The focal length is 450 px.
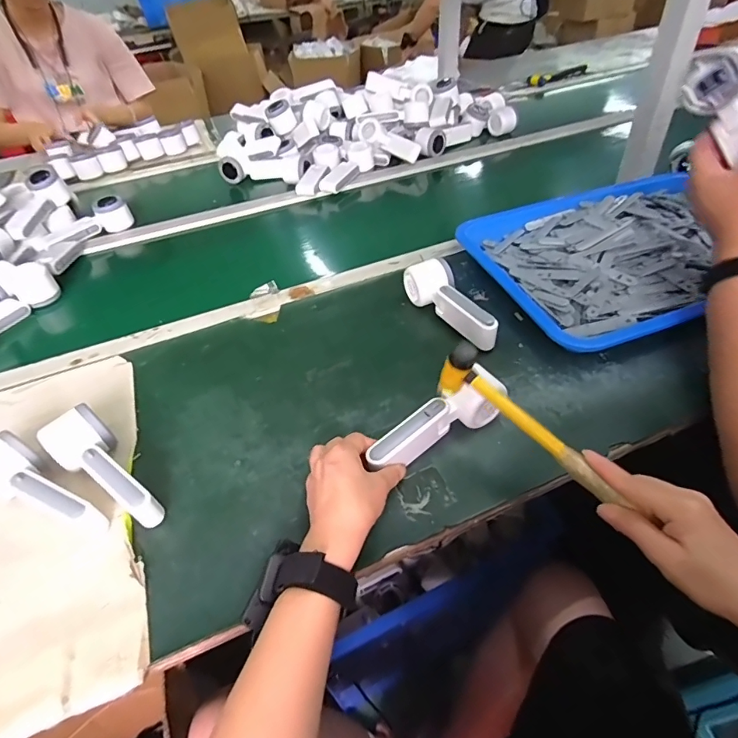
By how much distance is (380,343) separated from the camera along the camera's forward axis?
24.06 inches

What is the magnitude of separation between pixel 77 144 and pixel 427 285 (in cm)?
128.3

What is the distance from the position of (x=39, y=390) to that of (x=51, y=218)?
0.471 meters

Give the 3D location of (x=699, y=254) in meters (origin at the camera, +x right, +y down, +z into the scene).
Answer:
(0.455, -0.157, 0.626)

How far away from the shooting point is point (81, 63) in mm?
1394

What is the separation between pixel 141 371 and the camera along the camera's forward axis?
60.0 cm

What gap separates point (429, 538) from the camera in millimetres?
413

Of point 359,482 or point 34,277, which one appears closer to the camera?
point 359,482

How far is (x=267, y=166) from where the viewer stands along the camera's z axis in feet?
3.290

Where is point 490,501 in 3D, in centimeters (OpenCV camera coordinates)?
(11.7, 12.7, 43.8)

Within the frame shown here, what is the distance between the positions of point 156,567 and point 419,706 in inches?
27.84

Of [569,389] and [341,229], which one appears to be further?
[341,229]

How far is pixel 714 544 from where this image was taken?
0.313 meters

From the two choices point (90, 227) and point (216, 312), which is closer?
point (216, 312)

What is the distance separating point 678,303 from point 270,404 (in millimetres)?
515

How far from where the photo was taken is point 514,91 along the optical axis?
1.436 meters

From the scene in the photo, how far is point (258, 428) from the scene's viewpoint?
20.47 inches

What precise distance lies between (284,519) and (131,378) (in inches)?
12.04

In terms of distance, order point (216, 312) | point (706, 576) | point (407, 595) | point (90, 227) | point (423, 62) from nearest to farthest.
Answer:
point (706, 576)
point (216, 312)
point (407, 595)
point (90, 227)
point (423, 62)

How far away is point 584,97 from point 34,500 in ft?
5.496

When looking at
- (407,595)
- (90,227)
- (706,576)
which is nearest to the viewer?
(706,576)

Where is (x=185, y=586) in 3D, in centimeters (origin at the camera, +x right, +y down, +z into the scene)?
(-16.1, 19.1, 39.9)

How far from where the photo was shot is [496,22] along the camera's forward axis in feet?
7.363
